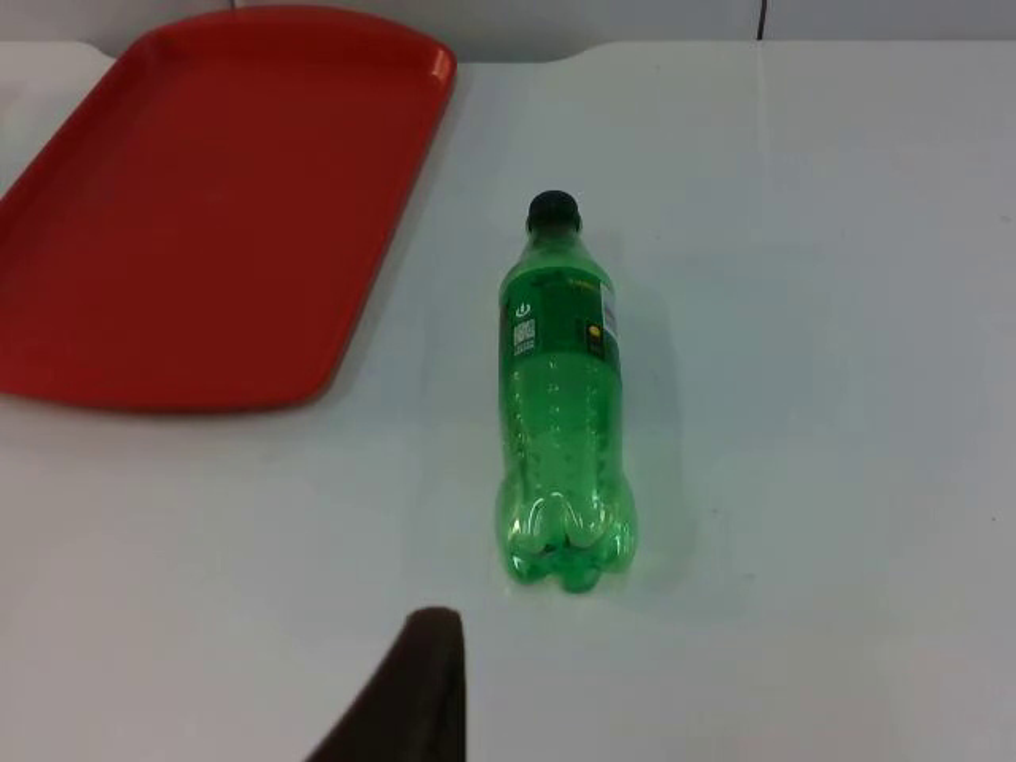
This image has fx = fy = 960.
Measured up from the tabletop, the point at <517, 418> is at 1.8 inches.
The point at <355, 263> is 0.0 inches above the tabletop.
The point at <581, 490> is 1.7 inches above the tabletop.
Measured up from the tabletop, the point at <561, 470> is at 1.8 inches.
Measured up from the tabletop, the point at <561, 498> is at 1.6 inches.
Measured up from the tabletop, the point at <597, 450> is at 1.7 inches.
